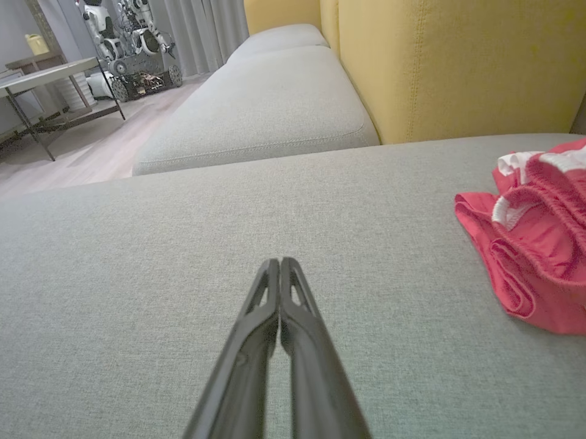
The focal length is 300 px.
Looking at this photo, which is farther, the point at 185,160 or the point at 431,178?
the point at 185,160

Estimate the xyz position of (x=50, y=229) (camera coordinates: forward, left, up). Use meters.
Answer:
(0.377, 0.322, -0.012)

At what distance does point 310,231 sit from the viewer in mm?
291

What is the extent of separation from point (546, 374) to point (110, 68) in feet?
12.315

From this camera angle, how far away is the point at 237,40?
3.383 meters

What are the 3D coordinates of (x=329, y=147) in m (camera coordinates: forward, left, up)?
(0.618, -0.072, 0.143)

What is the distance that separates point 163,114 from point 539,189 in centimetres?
252.8

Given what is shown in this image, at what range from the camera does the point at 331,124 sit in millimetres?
636

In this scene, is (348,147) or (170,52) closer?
(348,147)

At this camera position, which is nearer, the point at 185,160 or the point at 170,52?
the point at 185,160

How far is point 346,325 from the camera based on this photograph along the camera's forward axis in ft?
0.689

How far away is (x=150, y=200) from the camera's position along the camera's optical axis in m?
0.394

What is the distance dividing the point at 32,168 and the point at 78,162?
374 mm

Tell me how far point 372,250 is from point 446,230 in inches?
2.76

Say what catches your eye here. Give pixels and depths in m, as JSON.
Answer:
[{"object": "table", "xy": [38, 75], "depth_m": 1.721}, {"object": "garment", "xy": [569, 238], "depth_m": 0.192}]

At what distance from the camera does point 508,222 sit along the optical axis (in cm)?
22.8

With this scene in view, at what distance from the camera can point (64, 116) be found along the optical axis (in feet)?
9.203

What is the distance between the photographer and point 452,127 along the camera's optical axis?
53.2cm
